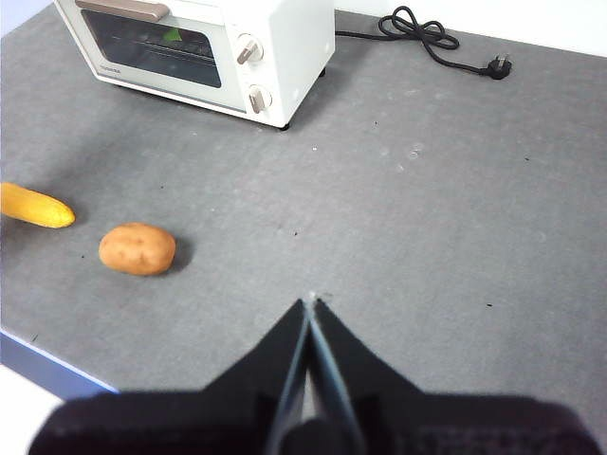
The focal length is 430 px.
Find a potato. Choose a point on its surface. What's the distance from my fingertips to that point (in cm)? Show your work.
Where the fingertips would meet: pixel (310, 308), depth ≈ 13.4 cm
Potato: pixel (136, 248), depth ≈ 50.2 cm
Ahead = object depth - fingertip depth = 50.2 - 13.4 = 36.8 cm
Right of the fingertips ≈ -20.5 cm
Down from the fingertips ≈ 0.1 cm
Distance = √(ahead² + right² + down²) = √(36.8² + (-20.5)² + 0.1²) = 42.1 cm
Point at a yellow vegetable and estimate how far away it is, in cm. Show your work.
Location: (24, 204)
Opposite edges: (31, 222), (40, 193)
Size in pixels = √((40 - 31)² + (222 - 193)²) = 30 px
Real size ≈ 4.0 cm
Depth = focal length × real size / size in pixels = 430 × 4.0 / 30 = 57.3 cm
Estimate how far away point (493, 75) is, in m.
0.721
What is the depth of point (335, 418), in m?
0.088
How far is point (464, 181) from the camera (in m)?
0.601
